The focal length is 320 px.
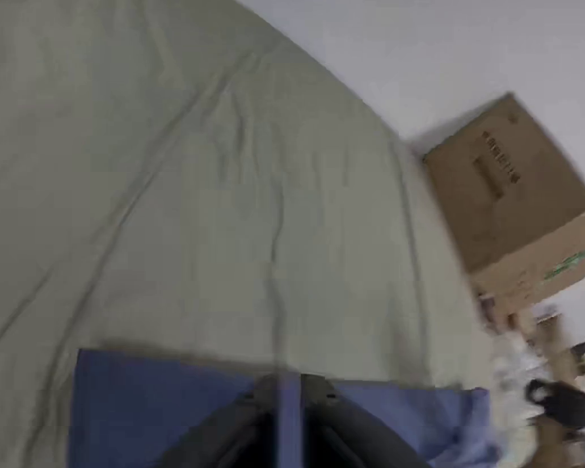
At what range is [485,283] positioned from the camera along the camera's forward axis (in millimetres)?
986

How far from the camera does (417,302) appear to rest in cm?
54.1

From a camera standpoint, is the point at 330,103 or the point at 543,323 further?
the point at 543,323

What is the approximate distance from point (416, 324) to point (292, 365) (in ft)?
1.001

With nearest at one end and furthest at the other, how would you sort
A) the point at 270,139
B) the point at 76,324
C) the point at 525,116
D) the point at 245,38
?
the point at 76,324 → the point at 270,139 → the point at 245,38 → the point at 525,116

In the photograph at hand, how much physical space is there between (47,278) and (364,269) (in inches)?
15.37

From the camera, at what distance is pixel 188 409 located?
0.181m

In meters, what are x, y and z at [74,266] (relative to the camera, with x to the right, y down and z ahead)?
(-0.148, 0.021, 0.187)

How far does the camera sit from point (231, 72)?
18.95 inches

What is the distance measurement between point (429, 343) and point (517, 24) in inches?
44.99

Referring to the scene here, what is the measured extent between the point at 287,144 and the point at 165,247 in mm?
288

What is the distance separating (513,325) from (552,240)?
58.2 cm

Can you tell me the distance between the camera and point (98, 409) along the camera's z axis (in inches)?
6.01

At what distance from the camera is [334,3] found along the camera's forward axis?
83.5 centimetres

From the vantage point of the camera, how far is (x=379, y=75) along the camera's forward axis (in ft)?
3.389

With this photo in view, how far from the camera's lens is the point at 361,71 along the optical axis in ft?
3.360

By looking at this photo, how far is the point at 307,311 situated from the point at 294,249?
7.4 cm

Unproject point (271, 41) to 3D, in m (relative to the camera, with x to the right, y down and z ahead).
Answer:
(-0.053, -0.492, 0.729)

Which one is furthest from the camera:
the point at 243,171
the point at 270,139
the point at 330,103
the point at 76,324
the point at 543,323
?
the point at 543,323

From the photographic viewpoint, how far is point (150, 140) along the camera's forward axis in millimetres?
292

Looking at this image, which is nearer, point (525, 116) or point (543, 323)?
point (525, 116)

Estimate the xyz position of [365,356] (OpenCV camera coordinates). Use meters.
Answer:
(0.087, 0.146, 0.362)

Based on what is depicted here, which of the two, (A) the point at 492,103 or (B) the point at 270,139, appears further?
(A) the point at 492,103
